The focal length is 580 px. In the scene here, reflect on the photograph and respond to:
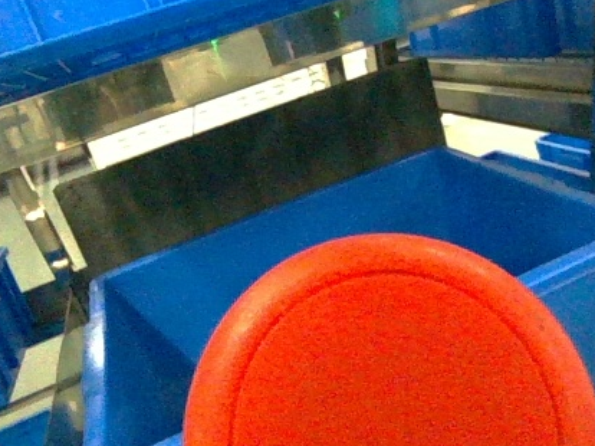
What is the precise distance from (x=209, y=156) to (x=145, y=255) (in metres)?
0.14

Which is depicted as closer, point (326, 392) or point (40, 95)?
point (326, 392)

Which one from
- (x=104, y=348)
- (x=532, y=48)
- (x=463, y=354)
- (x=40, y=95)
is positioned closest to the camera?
(x=463, y=354)

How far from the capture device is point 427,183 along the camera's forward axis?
756 mm

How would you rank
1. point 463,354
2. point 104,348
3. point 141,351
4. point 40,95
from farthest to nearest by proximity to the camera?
point 141,351 > point 104,348 > point 40,95 > point 463,354

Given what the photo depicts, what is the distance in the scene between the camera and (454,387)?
0.229 feet

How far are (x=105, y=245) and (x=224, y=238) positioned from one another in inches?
5.41

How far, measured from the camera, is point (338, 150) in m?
0.74

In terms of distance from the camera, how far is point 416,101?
75.1 cm

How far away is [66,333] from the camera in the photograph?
0.95 m

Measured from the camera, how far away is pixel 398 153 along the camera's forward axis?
0.76 meters

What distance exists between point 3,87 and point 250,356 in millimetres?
388

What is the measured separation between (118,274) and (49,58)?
36.5cm

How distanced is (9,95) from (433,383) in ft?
1.16

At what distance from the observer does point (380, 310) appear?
7.3 centimetres

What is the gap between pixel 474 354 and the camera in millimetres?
68

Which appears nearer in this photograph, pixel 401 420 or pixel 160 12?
pixel 401 420

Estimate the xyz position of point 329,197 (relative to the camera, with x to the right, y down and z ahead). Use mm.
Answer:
(41, -31, 726)

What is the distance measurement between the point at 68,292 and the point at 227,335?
1156 millimetres

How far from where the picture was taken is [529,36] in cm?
93.9

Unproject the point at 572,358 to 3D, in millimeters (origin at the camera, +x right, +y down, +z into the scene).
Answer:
(34, 17, 71)

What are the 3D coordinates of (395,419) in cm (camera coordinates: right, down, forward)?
(1.2, 2.5, 7.2)
